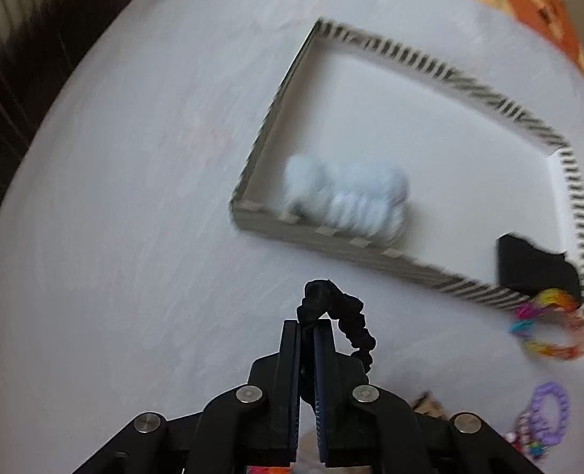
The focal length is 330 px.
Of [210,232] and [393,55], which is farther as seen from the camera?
[393,55]

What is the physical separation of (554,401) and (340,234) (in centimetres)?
26.1

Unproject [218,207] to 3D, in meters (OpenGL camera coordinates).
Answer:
(-0.050, 0.020, -0.220)

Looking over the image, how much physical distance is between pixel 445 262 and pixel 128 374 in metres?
0.236

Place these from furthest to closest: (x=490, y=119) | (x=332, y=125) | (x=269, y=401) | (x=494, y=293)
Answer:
(x=490, y=119)
(x=332, y=125)
(x=494, y=293)
(x=269, y=401)

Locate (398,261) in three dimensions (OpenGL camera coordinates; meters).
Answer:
(0.065, -0.015, -0.194)

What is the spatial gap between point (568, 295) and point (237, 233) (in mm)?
284

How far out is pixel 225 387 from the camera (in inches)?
6.98

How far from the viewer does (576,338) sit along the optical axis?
0.227m

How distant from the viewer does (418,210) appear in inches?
9.60

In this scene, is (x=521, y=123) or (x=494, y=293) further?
(x=521, y=123)

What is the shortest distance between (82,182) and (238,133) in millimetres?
128

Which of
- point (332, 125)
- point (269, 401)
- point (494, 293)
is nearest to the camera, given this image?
point (269, 401)

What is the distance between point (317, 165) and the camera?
0.204 meters

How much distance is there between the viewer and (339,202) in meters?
0.197

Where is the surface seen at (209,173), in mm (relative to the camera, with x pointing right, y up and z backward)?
(-60, 46, -229)

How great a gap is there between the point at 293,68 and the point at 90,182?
18.2cm

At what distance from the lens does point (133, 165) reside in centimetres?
22.1

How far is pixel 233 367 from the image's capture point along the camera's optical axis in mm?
183

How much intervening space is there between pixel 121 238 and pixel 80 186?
0.059m

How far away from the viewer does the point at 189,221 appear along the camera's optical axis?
21.3cm

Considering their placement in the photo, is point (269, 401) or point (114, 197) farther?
point (114, 197)

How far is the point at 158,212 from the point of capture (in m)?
0.211
